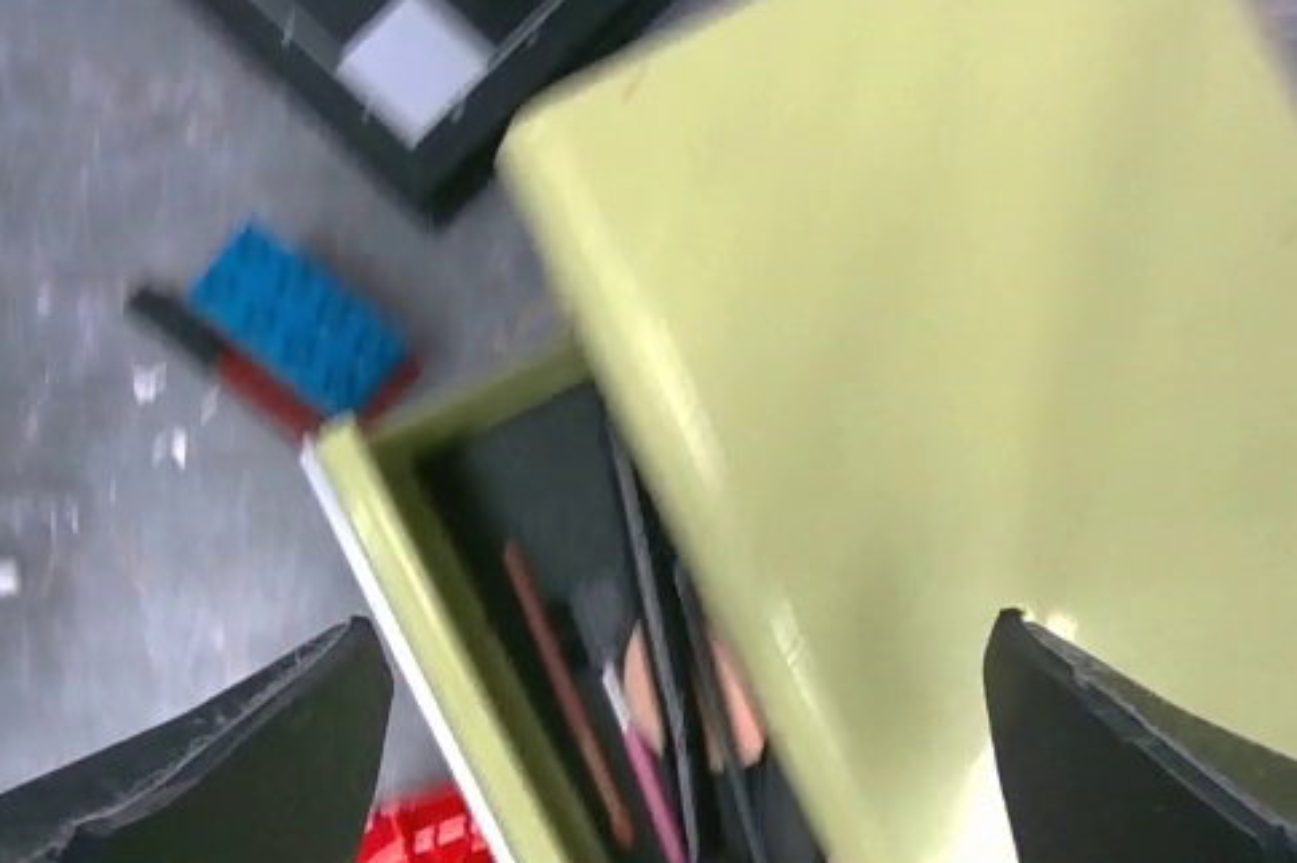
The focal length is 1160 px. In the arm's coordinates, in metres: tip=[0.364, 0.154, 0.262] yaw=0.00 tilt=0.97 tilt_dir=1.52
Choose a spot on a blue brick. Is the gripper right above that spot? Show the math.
Blue brick: pixel (271, 298)
Going straight down, the gripper lands at: (641, 622)
Gap right in the image: about -0.118 m
Gap up in the image: about 0.102 m
Image right, in the arm's axes = (cos(yaw), sin(yaw)) = (cos(0.00), sin(0.00)) = (1.000, 0.000)
Image up, in the arm's axes = (-sin(yaw), cos(yaw)) = (0.000, 1.000)
Move = gap right * image right + gap up * image up = -0.118 * (1.000, 0.000) + 0.102 * (0.000, 1.000) = (-0.118, 0.102) m
New position = tip + move = (0.364, 0.154) + (-0.118, 0.102) = (0.246, 0.256) m
Distance to move = sqrt((-0.118)^2 + 0.102^2) = 0.156 m
Lined up (within 0.02 m)? 0.156 >= 0.02, so no
